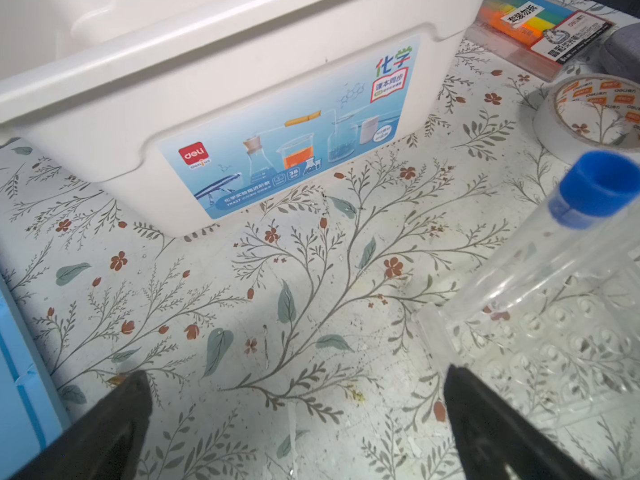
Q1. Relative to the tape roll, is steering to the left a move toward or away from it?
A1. away from

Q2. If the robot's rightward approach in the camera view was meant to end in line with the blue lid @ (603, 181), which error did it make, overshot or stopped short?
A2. stopped short

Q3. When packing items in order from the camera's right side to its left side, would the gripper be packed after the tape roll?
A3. yes

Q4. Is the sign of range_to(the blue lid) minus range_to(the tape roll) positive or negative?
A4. negative

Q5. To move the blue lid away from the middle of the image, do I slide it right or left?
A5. right

